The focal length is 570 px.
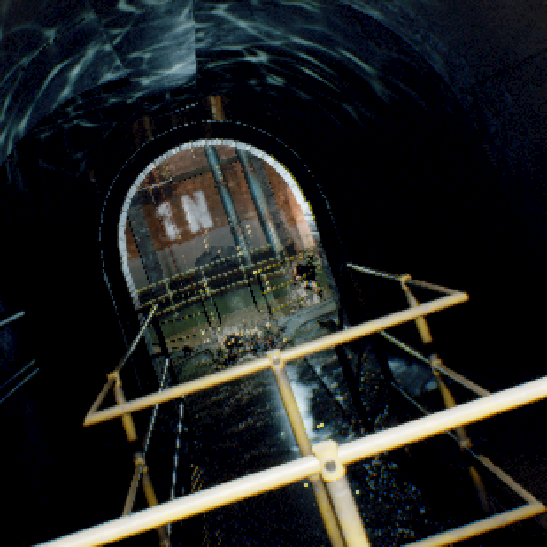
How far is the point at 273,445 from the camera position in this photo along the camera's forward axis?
761 centimetres

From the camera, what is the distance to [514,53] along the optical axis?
3.77m

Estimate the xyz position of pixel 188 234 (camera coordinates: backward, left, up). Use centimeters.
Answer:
(-2380, 373, 177)

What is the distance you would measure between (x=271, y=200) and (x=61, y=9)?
771 inches

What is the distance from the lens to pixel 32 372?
536 centimetres

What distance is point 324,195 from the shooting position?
9277 millimetres

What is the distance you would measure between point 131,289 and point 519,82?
7.01 metres

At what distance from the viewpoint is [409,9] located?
4.16 metres

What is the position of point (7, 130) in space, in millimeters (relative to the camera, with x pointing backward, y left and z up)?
(-4743, 2439, 1309)

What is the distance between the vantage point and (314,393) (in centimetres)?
895

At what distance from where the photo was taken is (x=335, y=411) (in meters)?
8.08

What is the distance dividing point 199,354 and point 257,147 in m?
5.41

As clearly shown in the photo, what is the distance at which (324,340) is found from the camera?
2.72 metres

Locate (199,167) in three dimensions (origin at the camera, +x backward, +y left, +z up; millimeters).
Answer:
(-23633, 3278, 4637)

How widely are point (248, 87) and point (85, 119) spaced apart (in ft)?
7.96

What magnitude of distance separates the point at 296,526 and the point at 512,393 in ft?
14.9

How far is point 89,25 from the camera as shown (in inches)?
174

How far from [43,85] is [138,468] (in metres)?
3.47
